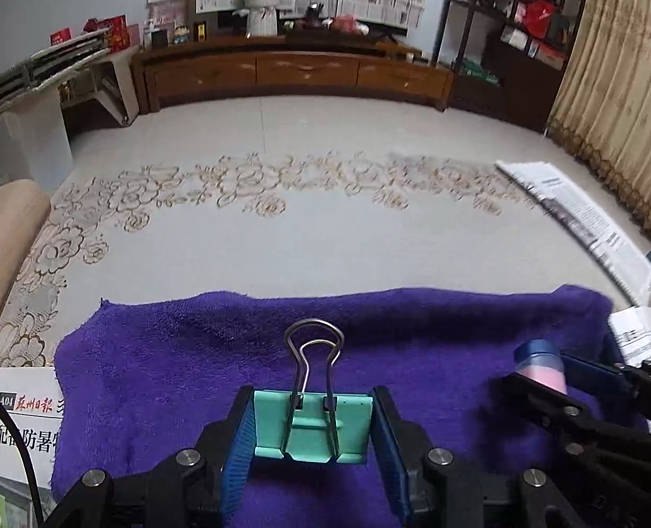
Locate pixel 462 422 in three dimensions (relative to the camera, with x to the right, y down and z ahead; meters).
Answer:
(0.075, 0.082, 0.148)

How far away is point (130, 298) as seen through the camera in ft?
0.622

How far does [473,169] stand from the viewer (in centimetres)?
36.8

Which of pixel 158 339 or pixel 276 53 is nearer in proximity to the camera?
pixel 158 339

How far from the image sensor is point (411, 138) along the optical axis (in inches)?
57.14

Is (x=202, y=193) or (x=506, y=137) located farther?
(x=506, y=137)

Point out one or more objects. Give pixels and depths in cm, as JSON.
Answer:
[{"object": "teal metal binder clip", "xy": [310, 425], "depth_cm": 10.2}, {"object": "purple plush towel", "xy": [211, 368], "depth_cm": 14.9}]

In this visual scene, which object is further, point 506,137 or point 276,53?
point 506,137

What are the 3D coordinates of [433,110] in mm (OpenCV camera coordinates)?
(682, -999, 1844)

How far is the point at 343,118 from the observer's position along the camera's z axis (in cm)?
151.5

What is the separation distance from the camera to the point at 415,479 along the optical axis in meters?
0.063

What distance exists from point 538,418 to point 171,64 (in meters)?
1.934

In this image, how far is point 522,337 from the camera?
183mm

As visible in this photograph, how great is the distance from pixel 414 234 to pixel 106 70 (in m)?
1.850

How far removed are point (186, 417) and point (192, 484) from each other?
8.7cm

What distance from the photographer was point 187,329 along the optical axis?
0.145 m

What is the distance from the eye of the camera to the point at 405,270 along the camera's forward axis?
229 millimetres

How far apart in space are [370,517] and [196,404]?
0.100 meters
